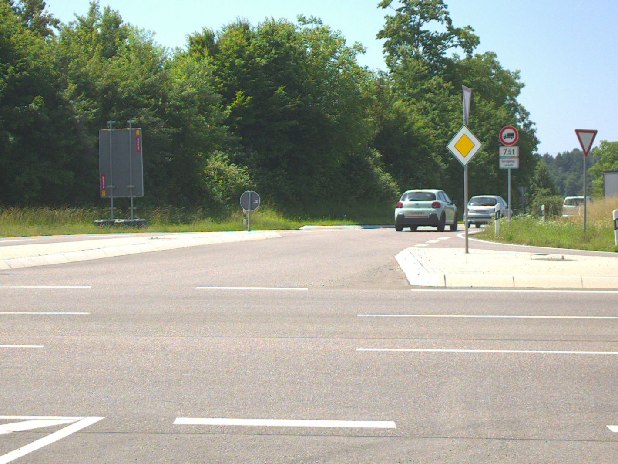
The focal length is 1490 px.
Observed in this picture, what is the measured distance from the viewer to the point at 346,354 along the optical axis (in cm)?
1409

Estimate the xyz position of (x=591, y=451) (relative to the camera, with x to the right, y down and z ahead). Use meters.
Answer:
(1.75, 1.35, 9.29)

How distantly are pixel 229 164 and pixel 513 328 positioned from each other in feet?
203

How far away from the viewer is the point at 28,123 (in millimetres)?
61878

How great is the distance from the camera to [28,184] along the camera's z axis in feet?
204

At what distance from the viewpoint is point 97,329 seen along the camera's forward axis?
16066 mm

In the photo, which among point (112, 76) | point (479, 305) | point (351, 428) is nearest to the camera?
point (351, 428)

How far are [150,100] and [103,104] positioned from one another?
6493 millimetres

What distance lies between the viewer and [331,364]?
13.4 m

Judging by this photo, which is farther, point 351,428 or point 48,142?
point 48,142

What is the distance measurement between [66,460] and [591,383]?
5.18m

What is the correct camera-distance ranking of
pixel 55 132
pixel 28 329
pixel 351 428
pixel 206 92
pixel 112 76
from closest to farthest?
pixel 351 428
pixel 28 329
pixel 55 132
pixel 112 76
pixel 206 92

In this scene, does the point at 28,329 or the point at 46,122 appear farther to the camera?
the point at 46,122

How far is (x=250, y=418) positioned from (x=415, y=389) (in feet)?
6.20

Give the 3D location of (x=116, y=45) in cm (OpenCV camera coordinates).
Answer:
(-909, -871, 7019)

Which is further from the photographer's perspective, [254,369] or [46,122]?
[46,122]

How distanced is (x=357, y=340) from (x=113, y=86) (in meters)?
52.7

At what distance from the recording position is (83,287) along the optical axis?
70.3 feet

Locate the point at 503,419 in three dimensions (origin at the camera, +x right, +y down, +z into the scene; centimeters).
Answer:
(134, 129, 1034)

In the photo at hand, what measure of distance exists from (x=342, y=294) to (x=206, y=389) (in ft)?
29.5

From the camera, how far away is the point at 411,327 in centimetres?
1658

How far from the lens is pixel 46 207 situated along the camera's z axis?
55.6 meters

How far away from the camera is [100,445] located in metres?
9.26
